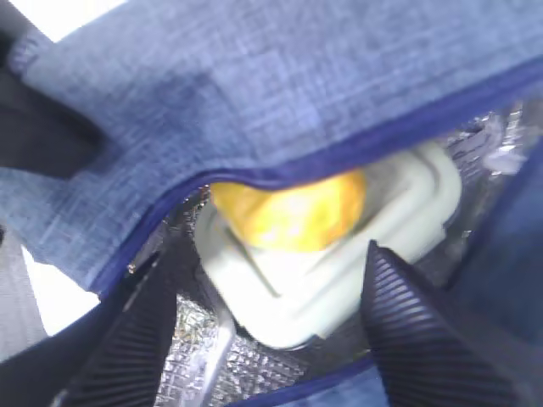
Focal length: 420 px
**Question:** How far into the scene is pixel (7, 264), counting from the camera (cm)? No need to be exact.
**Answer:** From the viewpoint of this photo, pixel (7, 264) is 39 centimeters away.

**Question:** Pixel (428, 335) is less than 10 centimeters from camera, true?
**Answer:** yep

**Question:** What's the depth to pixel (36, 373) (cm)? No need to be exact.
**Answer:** The camera is separated from pixel (36, 373) by 6 centimeters.

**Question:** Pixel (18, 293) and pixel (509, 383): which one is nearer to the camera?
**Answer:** Measured from the camera, the closer of pixel (18, 293) and pixel (509, 383) is pixel (509, 383).

